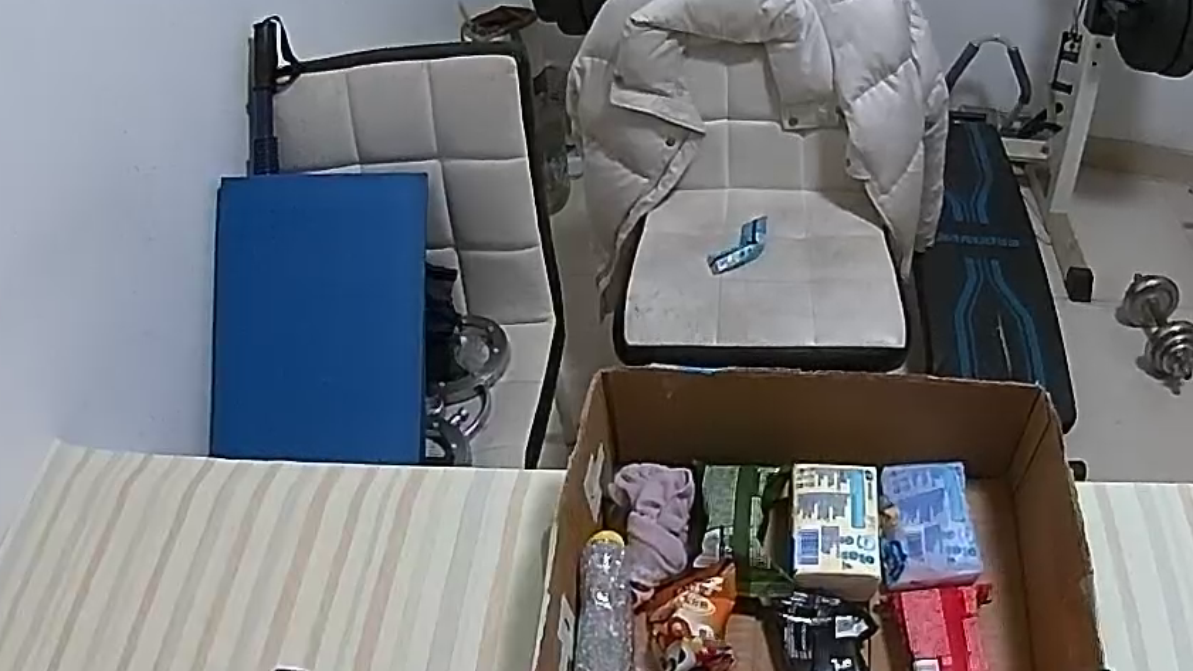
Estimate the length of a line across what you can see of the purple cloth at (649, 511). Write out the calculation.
Actual span ≈ 9.4 cm
Edges: (649, 463), (649, 589)
Apparent span = 589 - 463 = 126 px
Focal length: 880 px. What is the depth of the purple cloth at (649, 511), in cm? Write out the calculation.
Distance from the camera = focal length * actual span / apparent span = 880 * 9.4 / 126 = 65.7 cm
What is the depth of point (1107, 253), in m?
1.991
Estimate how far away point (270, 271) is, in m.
1.037
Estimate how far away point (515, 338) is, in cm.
124.8
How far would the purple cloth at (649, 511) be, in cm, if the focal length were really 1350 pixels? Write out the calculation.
Distance from the camera = focal length * actual span / apparent span = 1350 * 9.4 / 126 = 100.7 cm
